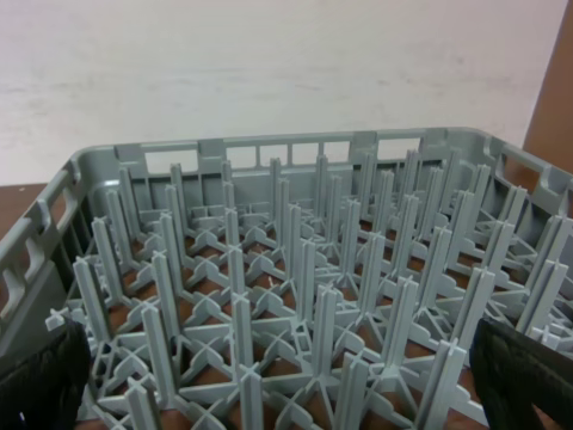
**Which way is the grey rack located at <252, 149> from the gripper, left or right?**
Left.

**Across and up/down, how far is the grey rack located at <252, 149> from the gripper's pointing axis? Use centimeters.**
2.9 cm left / 6.3 cm down.

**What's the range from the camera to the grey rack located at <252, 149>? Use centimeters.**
50.3 cm.

